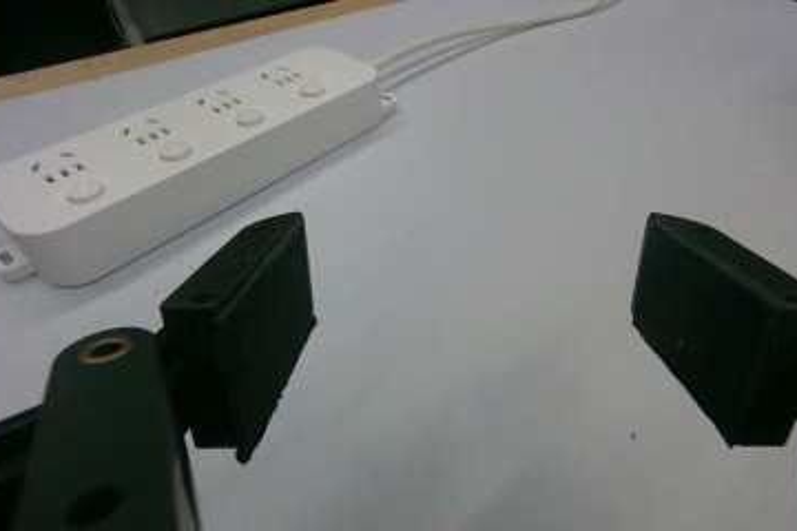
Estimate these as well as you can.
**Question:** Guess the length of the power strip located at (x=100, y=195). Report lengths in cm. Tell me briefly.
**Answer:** around 19.4 centimeters

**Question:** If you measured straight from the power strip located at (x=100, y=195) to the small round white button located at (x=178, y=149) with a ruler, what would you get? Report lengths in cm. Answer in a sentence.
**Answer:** I'd say 4.0 centimeters.

